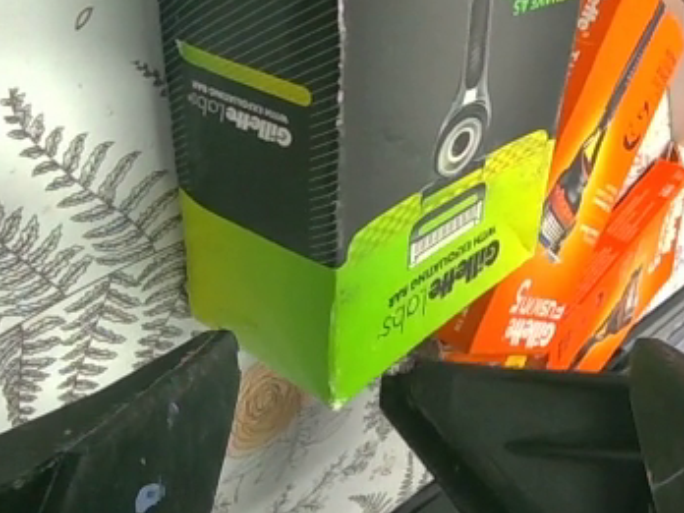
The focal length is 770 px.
Question: How much distance separates the camera from the point at column 69, row 427 in cm?
Answer: 10.1 centimeters

Question: How far into the scene is the point at column 413, row 81, counting from the camera in cm?
Answer: 16.4 centimeters

Question: Give me the depth of the point at column 643, row 264. I need it in cm.
Answer: 48.8 centimeters

Question: Guess how far the point at column 217, row 270 is from the lens. I need it in cm.
Answer: 19.8 centimeters

